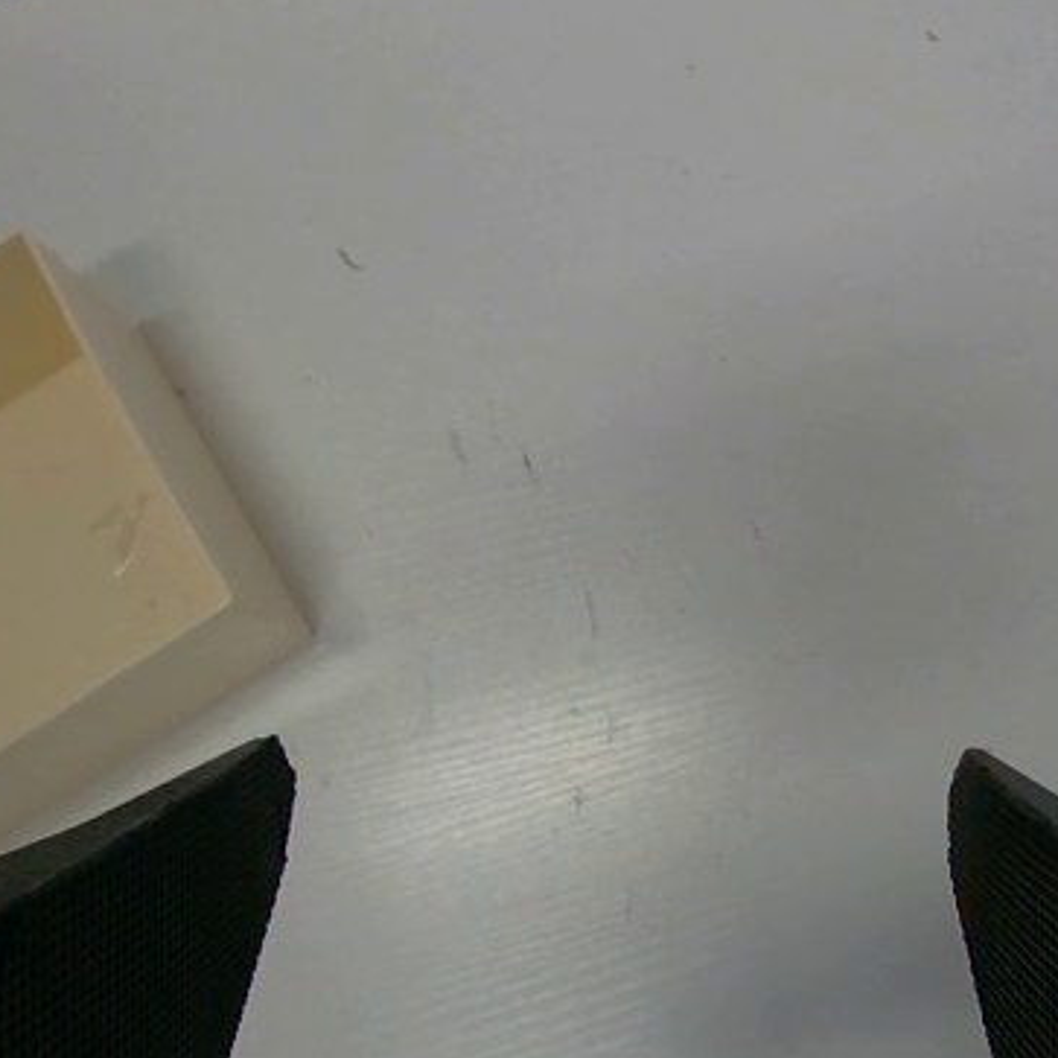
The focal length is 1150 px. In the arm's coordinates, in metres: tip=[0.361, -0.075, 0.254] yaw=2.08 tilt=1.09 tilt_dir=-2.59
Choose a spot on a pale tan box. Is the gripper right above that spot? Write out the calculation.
Pale tan box: pixel (4, 572)
Where the gripper would land: (701, 824)
Error right in the picture ≈ -0.258 m
Error up in the picture ≈ 0.089 m
Picture right, in the arm's axes = (cos(yaw), sin(yaw)) = (cos(2.08), sin(2.08)) = (-0.487, 0.873)
Picture up, in the arm's axes = (-sin(yaw), cos(yaw)) = (-0.873, -0.487)
Move = error right × picture right + error up × picture up = -0.258 × (-0.487, 0.873) + 0.089 × (-0.873, -0.487) = (0.048, -0.269) m
Target = tip + move = (0.361, -0.075) + (0.048, -0.269) = (0.409, -0.344) m
Distance to move = √(0.048² + (-0.269)²) = 0.273 m
Lined up (within 0.02 m)? 0.273 ≥ 0.02, so no
